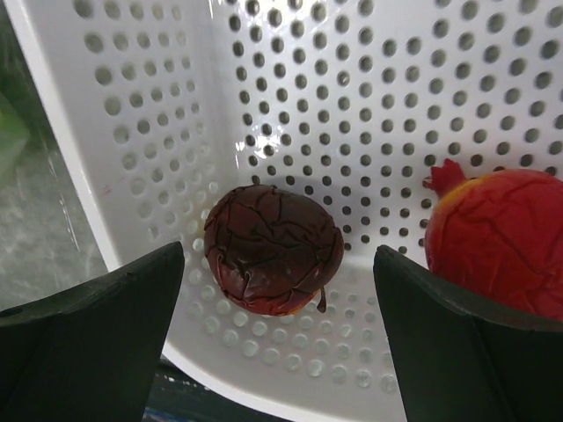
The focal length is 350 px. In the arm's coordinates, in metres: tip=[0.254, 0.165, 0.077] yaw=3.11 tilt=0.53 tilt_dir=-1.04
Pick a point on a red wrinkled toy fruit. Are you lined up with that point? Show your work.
Red wrinkled toy fruit: pixel (274, 246)
Spot straight below the gripper: (280, 244)
Gap right in the picture ≈ -0.003 m
Gap up in the picture ≈ -0.001 m
Picture right, in the arm's axes = (cos(yaw), sin(yaw)) = (cos(3.11), sin(3.11)) = (-1.000, 0.032)
Picture up, in the arm's axes = (-sin(yaw), cos(yaw)) = (-0.032, -1.000)
Move = gap right × picture right + gap up × picture up = -0.003 × (-1.000, 0.032) + (-0.001) × (-0.032, -1.000) = (0.003, 0.001) m
Goal = tip + move = (0.254, 0.165) + (0.003, 0.001) = (0.257, 0.166) m
Length of the move = √(0.003² + 0.001²) = 0.003 m
Lined up (within 0.02 m)? 0.003 < 0.02, so yes
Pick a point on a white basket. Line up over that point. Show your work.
White basket: pixel (179, 101)
Spot straight below the gripper: (280, 244)
Gap right in the picture ≈ -0.061 m
Gap up in the picture ≈ 0.056 m
Picture right, in the arm's axes = (cos(yaw), sin(yaw)) = (cos(3.11), sin(3.11)) = (-1.000, 0.032)
Picture up, in the arm's axes = (-sin(yaw), cos(yaw)) = (-0.032, -1.000)
Move = gap right × picture right + gap up × picture up = -0.061 × (-1.000, 0.032) + 0.056 × (-0.032, -1.000) = (0.059, -0.058) m
Goal = tip + move = (0.254, 0.165) + (0.059, -0.058) = (0.313, 0.107) m
Length of the move = √(0.059² + (-0.058)²) = 0.083 m
Lined up to begin with (within 0.02 m)? 0.083 ≥ 0.02, so no
